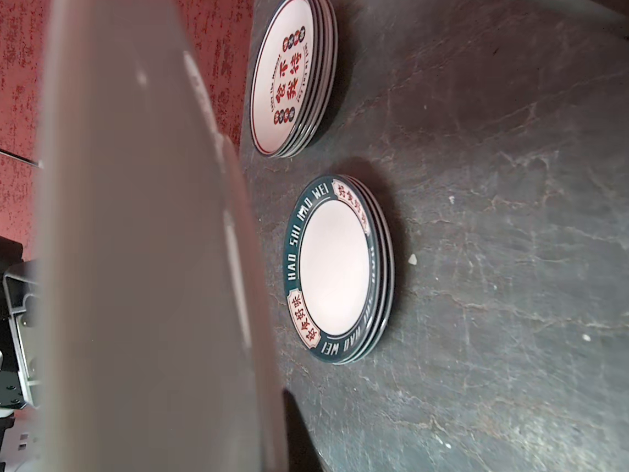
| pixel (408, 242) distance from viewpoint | 34 cm |
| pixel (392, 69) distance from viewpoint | 37 cm |
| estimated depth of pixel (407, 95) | 35 cm |
